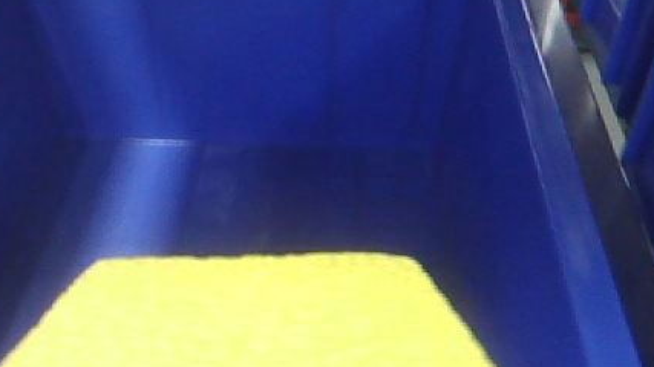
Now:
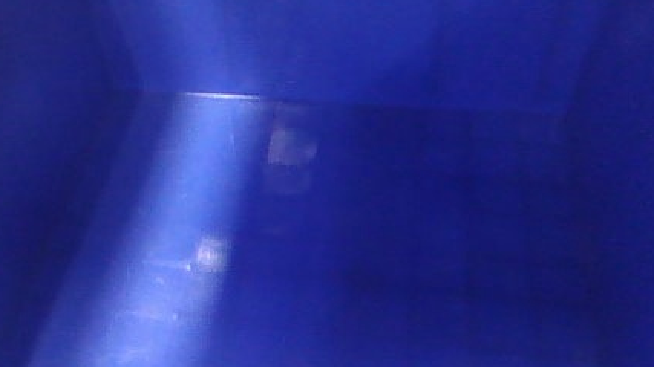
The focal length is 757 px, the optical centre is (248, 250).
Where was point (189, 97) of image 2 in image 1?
[129, 143]
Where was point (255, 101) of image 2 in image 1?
[184, 145]
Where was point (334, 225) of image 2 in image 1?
[250, 239]
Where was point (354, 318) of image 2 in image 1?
hidden
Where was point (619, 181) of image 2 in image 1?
[465, 192]
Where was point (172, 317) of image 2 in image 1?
hidden
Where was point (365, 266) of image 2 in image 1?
hidden
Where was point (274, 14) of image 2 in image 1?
[196, 72]
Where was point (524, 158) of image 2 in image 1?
[403, 181]
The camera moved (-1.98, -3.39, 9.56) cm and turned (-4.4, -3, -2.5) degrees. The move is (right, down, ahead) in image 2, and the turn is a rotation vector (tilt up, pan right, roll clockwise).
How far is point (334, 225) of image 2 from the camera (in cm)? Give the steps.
Same point in image 1: (250, 239)
Lens distortion: small
Corrected for the turn = (250, 239) rotated by (4.4, 3, 2.5) degrees = (292, 182)
Disparity in y = 182 − 225 = -43 px
Pixels from centre = 182 − 250 = -68 px
Depth = (focal length × move down − pixels from centre × move ahead) / disparity = (757 × (-3.39) − (-68) × 9.56) / (-43) = (-2566.23 − (-650.08)) / (-43) = -1916.15 / (-43) = 44.6 cm
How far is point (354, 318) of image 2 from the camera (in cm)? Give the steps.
Same point in image 1: hidden, so can't triangulate
Depth by eye ≈ 40.0 cm
